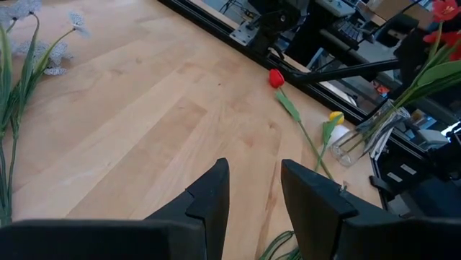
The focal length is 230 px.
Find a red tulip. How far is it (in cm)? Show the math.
Position in the image: (276, 76)
Opposite edges: (271, 69), (280, 87)
Apparent size = sqrt((280 - 271)^2 + (87 - 69)^2) = 20 px
True size: about 4.8 cm
Depth = focal length * true size / apparent size = 230 * 4.8 / 20 = 55.2 cm
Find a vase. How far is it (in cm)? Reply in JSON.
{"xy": [364, 140], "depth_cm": 45.7}
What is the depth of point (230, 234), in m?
0.265
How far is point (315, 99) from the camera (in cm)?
61.7
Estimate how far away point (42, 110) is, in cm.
26.3
